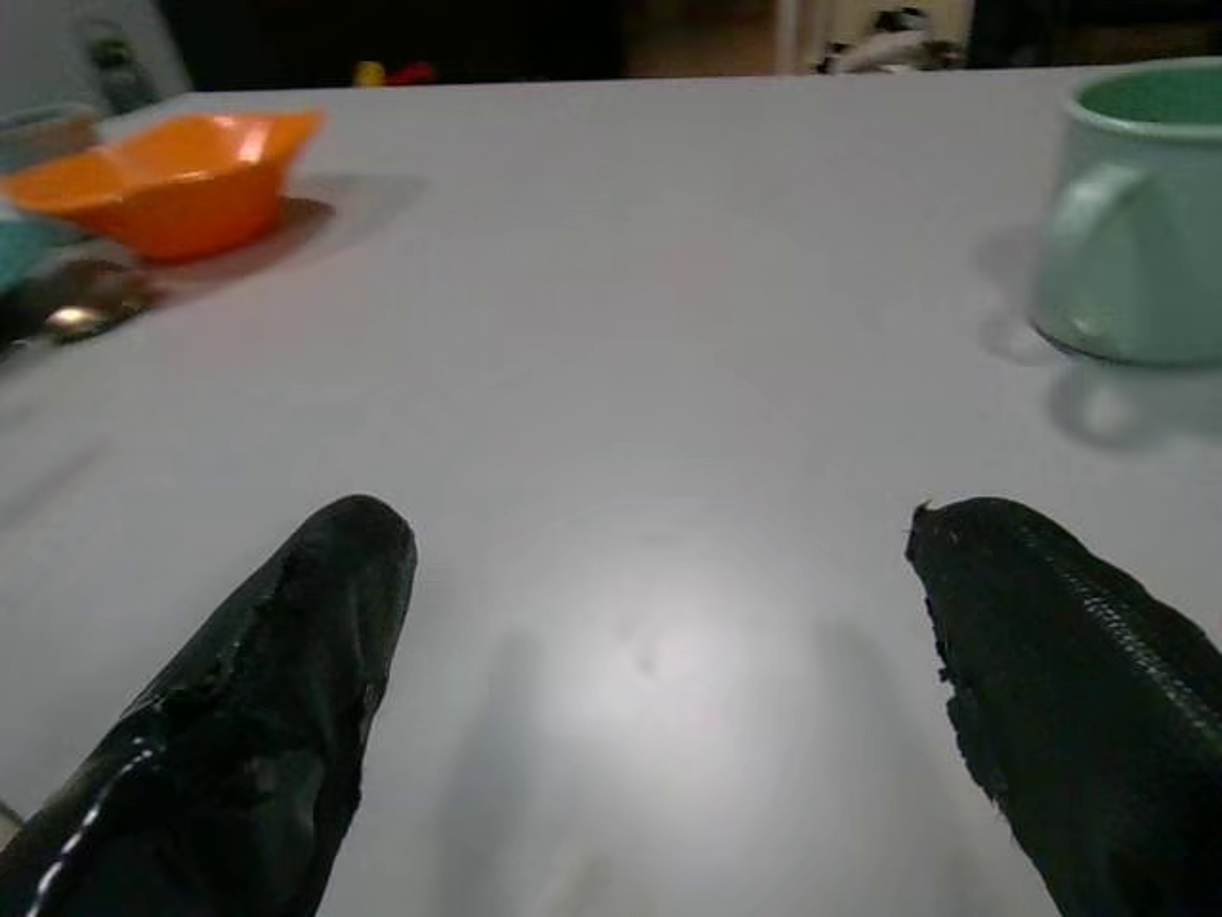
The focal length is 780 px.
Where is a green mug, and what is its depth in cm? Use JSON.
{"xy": [1138, 209], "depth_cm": 22.0}
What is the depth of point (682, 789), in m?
0.160
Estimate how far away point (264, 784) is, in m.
0.064
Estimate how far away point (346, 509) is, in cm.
9.3
